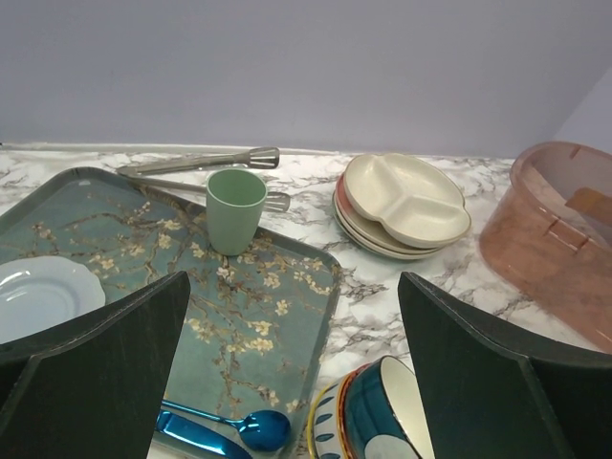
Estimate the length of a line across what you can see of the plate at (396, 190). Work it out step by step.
Actual span ~ 20.9 cm
Edge pixels: (354, 160), (461, 235)
Span in pixels = sqrt((461 - 354)**2 + (235 - 160)**2) = 131 px
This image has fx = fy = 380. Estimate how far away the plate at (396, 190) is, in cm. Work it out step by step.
Distance = focal length * actual span / span in pixels = 380 * 20.9 / 131 = 60.6 cm
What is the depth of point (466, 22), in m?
0.65
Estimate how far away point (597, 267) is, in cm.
49.8
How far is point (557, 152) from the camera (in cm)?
68.4
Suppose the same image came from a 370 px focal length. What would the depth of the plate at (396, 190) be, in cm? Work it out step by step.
Distance = focal length * actual span / span in pixels = 370 * 20.9 / 131 = 59.0 cm
